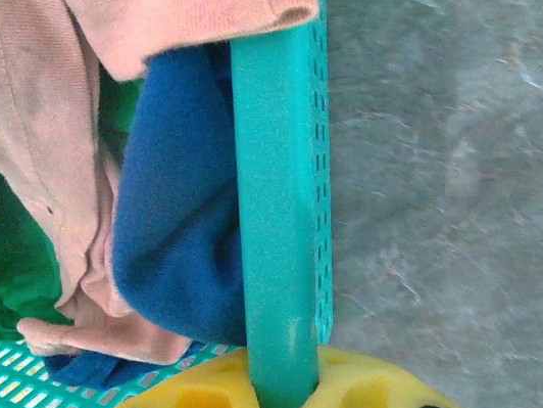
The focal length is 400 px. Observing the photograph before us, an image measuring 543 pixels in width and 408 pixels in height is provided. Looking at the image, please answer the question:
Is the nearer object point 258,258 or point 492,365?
point 258,258

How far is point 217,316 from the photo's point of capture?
8.4cm

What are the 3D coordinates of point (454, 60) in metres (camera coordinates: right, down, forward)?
(0.066, -0.051, 0.143)

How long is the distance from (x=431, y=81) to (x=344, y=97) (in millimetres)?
34

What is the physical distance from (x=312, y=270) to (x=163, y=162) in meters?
0.035

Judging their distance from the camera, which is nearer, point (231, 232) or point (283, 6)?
point (283, 6)

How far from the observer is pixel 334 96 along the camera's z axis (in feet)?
0.545

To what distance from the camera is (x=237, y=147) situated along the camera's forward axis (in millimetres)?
69

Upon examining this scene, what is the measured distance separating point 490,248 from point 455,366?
5.0cm

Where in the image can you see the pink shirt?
(16, 119)

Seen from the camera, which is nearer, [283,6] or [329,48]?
[283,6]

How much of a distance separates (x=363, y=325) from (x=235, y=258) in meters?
0.107

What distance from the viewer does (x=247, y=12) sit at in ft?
0.199

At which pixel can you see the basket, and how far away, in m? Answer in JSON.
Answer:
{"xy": [278, 170], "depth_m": 0.067}

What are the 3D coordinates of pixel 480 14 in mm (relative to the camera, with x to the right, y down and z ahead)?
(72, -65, 137)

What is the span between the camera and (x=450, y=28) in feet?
0.466

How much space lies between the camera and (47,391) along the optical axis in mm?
171

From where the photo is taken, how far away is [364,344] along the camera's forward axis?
17.4 cm

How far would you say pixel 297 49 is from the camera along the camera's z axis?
0.064m
